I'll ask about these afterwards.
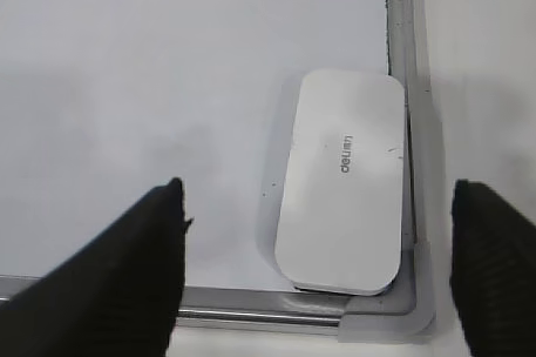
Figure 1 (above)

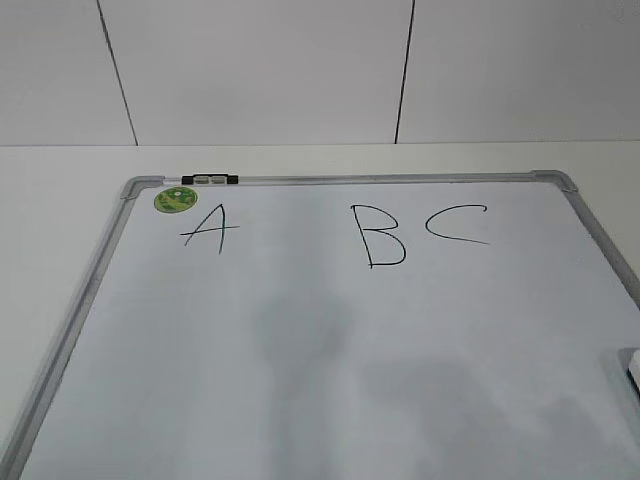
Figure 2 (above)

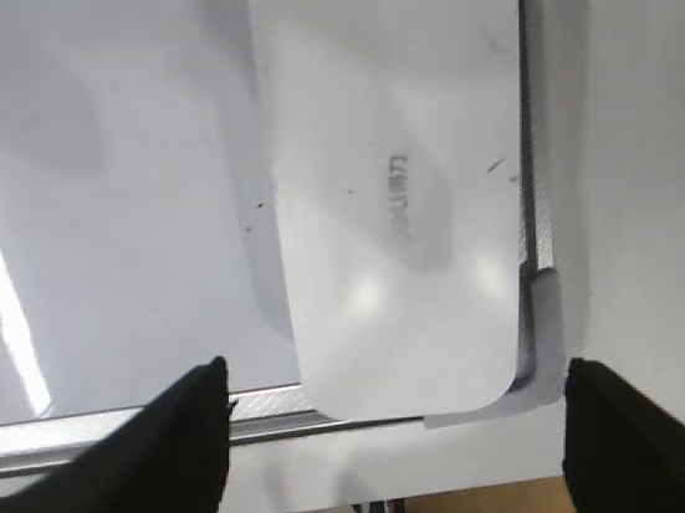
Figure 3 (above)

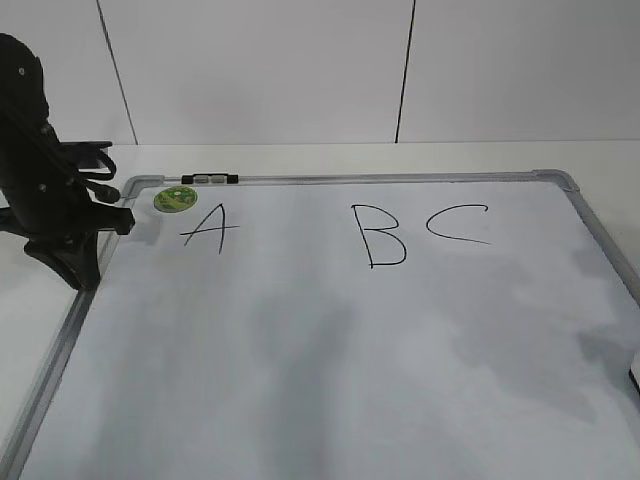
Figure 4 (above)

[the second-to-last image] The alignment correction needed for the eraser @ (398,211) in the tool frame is 0.002m right and 0.026m up.
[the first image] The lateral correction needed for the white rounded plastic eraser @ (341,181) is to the right.
